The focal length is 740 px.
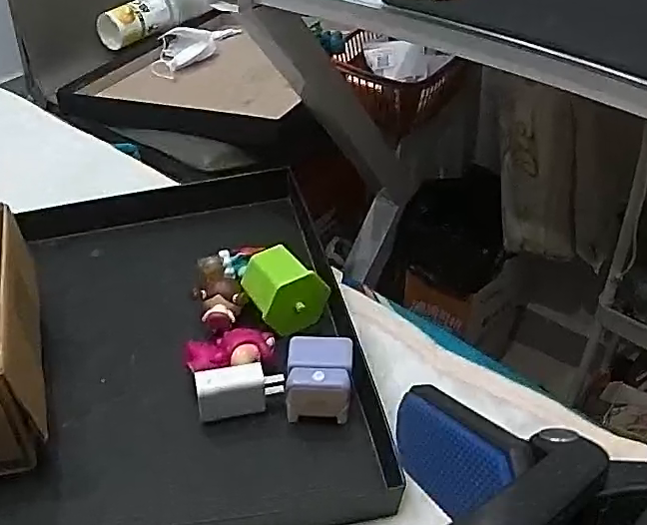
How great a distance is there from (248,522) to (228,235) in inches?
12.02

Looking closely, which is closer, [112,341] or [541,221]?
[112,341]

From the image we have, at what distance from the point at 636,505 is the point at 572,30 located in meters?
0.447

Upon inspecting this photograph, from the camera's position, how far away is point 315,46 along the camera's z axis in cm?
71.1

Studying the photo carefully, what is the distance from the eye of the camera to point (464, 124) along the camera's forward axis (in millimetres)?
1036

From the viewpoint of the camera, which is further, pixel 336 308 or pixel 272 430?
pixel 336 308

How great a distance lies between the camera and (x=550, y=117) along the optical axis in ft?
2.570

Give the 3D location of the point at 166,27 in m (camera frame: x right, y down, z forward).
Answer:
(-0.239, -0.369, 1.106)

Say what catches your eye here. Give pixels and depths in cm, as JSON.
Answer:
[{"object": "green block", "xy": [285, 291], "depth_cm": 54.5}, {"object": "white charger", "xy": [227, 393], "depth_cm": 49.1}, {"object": "lilac block", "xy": [320, 376], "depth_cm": 48.6}, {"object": "black tray", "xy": [135, 481], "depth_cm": 46.7}]

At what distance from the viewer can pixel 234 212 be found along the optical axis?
0.688 meters

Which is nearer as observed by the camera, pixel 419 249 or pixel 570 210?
pixel 570 210

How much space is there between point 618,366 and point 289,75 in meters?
0.599

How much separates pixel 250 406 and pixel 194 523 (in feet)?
0.366

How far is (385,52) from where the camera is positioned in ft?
2.934

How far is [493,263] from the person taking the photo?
3.172 feet

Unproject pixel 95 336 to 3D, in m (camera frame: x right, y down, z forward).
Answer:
(-0.179, 0.060, 0.568)

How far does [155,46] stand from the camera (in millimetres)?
1083

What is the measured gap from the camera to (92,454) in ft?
1.577
